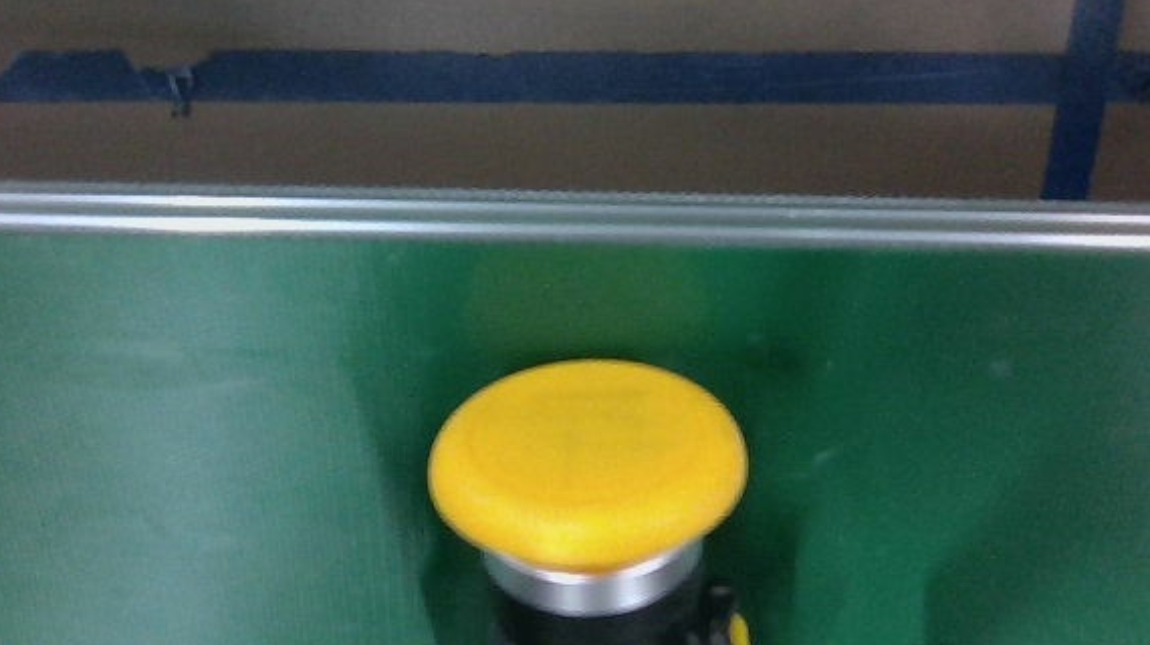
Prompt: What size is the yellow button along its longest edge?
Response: Around 1.7 in

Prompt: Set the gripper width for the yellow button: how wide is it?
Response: Around 1.2 in

